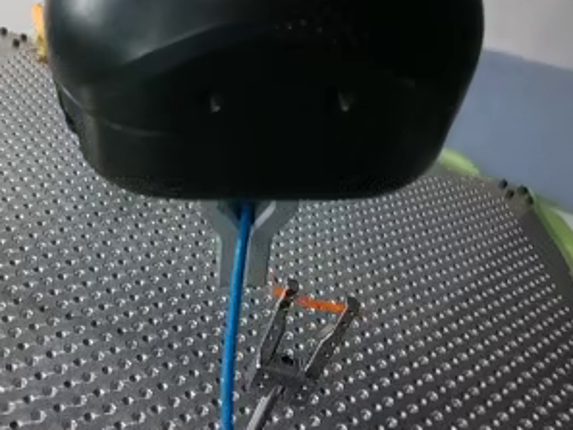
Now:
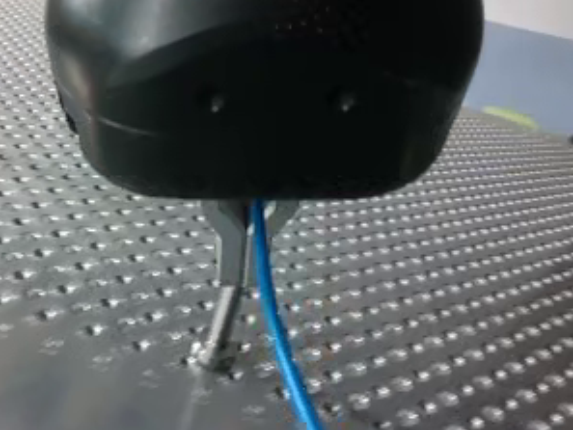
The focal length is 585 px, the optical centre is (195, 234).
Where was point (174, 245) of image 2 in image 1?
[185, 390]
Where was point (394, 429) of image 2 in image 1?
out of view
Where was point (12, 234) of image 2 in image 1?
[67, 400]
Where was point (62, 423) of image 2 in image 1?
out of view
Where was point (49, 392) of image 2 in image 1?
out of view
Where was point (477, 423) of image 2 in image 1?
out of view
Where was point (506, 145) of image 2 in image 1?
[443, 206]
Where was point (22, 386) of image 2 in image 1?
out of view
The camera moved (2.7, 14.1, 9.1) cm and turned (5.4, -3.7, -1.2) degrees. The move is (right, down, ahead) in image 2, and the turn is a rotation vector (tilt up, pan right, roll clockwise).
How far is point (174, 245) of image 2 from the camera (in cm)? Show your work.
In image 1: (185, 390)
Lens distortion: small
Without the rotation = (185, 390) rotated by (-5.4, 3.7, 1.2) degrees = (219, 451)
Shift in y = 451 − 245 = 206 px
Pixels from centre = 451 − 234 = 217 px
Depth = (focal length × move down − pixels from centre × move ahead) / shift = (585 × 14.1 − 217 × 9.1) / 206 = (8248.5 − 1974.7) / 206 = 6273.8 / 206 = 30.5 cm
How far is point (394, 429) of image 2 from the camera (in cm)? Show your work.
In image 1: out of view, so can't triangulate
Depth ≈ 22.8 cm
